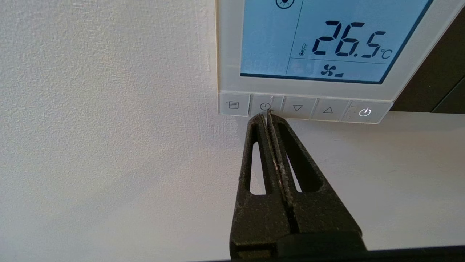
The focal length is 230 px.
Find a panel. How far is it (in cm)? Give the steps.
Pixel: (229, 47)
Edge pixels: (217, 62), (423, 62)
Span in the image = 423 − 217 = 206 px
Physical span ≈ 8.7 cm
Distance = focal length × physical span ÷ span in the image = 230 × 8.7 ÷ 206 = 9.7 cm
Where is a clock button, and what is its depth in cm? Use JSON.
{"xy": [265, 105], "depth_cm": 11.7}
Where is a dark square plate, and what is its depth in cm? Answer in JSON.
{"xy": [432, 84], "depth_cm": 11.2}
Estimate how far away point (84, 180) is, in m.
0.20
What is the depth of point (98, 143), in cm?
16.9
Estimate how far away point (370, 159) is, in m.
0.17
